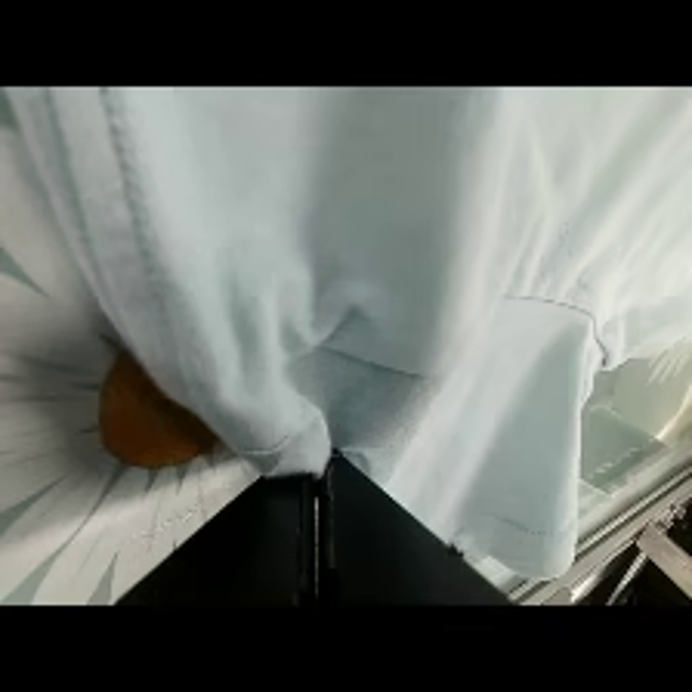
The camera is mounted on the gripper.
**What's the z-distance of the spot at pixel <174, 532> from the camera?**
15 cm

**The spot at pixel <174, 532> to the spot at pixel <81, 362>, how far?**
5 cm

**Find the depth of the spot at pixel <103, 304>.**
10 cm

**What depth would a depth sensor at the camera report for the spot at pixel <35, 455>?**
11 cm

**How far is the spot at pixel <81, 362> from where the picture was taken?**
11 cm

